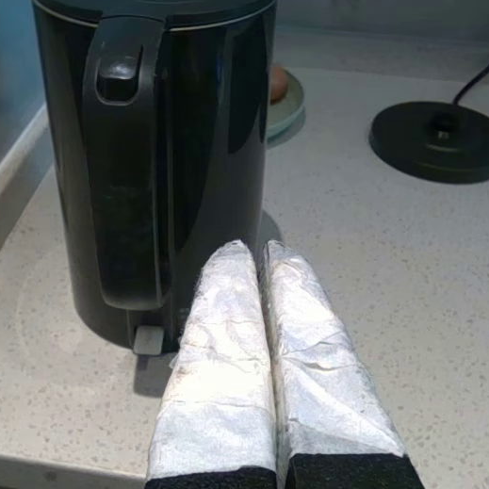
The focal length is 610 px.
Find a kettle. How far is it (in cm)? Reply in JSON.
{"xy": [152, 13], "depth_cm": 27.3}
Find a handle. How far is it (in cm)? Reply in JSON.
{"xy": [119, 126], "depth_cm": 25.0}
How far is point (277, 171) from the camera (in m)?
0.586
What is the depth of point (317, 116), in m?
0.655
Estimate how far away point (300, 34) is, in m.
0.742
